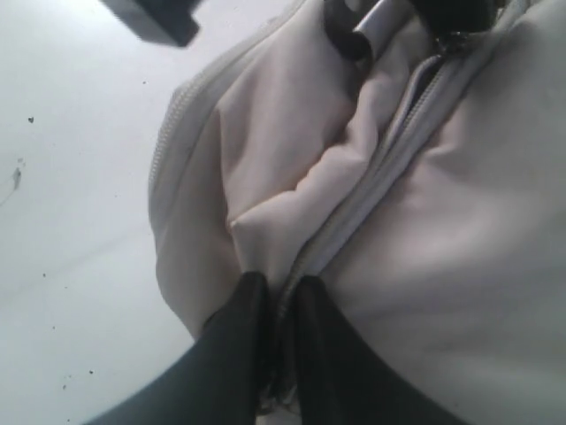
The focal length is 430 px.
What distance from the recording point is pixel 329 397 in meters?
0.069

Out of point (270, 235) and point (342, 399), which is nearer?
point (342, 399)

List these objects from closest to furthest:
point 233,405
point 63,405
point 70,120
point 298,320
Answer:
1. point 233,405
2. point 298,320
3. point 63,405
4. point 70,120

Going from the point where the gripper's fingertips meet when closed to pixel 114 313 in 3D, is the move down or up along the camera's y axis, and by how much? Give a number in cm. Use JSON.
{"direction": "down", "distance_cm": 3.9}

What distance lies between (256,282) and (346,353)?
0.035 meters

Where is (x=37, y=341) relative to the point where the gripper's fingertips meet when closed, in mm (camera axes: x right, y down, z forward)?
(-143, 54, 138)

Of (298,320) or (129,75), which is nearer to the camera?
(298,320)

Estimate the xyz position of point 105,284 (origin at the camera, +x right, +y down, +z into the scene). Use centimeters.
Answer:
(-10.8, 5.5, 26.8)

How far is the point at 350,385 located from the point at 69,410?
23.1 cm

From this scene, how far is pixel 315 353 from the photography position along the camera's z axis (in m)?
0.086

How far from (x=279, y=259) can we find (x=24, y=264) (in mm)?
232

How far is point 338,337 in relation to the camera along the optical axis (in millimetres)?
86

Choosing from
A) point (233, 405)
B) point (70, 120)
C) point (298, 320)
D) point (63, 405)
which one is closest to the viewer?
point (233, 405)

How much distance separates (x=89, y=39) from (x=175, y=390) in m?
0.355

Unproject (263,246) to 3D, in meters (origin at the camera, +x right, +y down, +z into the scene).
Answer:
(-0.005, 0.014, 0.115)

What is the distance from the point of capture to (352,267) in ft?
0.419

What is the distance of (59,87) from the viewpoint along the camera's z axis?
336mm

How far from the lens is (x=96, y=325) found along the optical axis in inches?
10.18

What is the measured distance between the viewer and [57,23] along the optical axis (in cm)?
36.4

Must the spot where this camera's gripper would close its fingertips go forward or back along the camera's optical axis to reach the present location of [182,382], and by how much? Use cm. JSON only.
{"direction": "back", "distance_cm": 5.2}

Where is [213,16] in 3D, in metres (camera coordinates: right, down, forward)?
(-0.055, -0.144, 0.356)

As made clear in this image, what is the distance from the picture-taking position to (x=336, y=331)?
88mm

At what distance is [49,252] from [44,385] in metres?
0.079

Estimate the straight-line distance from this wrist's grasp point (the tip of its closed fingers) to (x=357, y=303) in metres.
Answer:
0.024

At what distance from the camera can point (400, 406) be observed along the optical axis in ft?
0.211

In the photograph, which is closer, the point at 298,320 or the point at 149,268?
the point at 298,320

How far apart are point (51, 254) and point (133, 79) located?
5.54 inches
